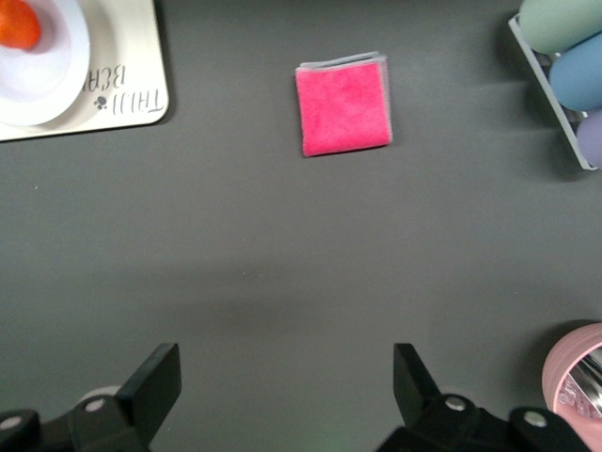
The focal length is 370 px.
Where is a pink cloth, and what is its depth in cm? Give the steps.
Pixel: (343, 93)
Edge pixels: (339, 58), (349, 150)
Span in the image = √((349 − 339)² + (150 − 58)²) = 93 px
True span ≈ 12.3 cm
Distance from the camera = focal length × true span / span in the image = 370 × 12.3 / 93 = 48.9 cm
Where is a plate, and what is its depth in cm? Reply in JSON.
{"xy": [42, 77], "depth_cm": 53.5}
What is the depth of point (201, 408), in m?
0.622
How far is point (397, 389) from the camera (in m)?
0.140
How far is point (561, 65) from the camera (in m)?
0.413
